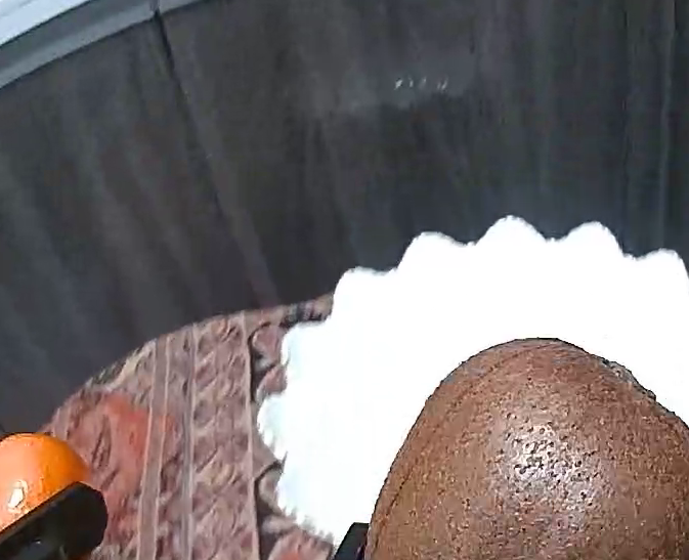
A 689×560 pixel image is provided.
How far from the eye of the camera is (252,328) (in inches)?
21.29

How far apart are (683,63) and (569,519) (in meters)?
0.559

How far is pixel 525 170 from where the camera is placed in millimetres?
591

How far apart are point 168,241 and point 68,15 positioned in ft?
0.787

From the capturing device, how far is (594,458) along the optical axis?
0.241 ft

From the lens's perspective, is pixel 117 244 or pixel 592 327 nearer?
pixel 592 327

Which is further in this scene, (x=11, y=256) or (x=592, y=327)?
(x=11, y=256)

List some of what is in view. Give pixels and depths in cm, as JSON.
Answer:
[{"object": "table stand dark cabinet doors", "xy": [418, 73], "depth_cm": 53.3}, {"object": "kiwi", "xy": [537, 523], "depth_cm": 7.3}, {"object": "bowl", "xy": [397, 329], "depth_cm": 44.0}]

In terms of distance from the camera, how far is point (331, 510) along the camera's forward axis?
0.330 metres

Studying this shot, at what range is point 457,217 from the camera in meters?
0.617

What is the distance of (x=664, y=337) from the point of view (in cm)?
36.0

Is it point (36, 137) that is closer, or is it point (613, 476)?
point (613, 476)

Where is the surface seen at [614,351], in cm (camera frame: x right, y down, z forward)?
(17.8, 4.6, 39.0)

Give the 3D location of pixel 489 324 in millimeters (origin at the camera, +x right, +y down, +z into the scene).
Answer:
(102, 31, 437)

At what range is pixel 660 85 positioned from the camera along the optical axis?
1.774ft

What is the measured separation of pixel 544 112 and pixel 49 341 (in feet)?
1.859

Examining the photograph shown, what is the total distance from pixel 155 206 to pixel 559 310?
0.381 m

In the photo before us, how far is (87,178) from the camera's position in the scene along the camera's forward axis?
0.561 metres
